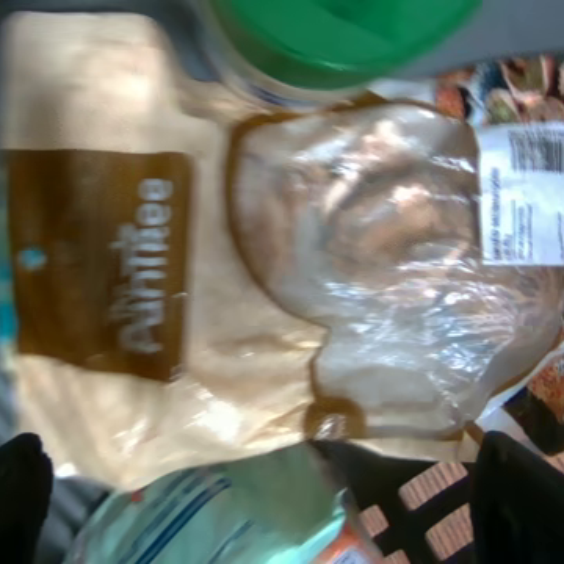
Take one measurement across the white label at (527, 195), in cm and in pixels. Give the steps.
True size: about 4.7 cm
Opposite edges: (527, 126), (527, 263)
Apparent size = 263 - 126 = 137 px
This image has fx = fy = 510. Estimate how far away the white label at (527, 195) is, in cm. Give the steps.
Distance = focal length * true size / apparent size = 510 * 4.7 / 137 = 17.5 cm
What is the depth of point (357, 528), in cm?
18.0
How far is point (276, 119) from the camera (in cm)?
17.8
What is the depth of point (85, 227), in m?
0.16
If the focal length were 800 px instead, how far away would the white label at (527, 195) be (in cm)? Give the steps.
Distance = focal length * true size / apparent size = 800 * 4.7 / 137 = 27.4 cm
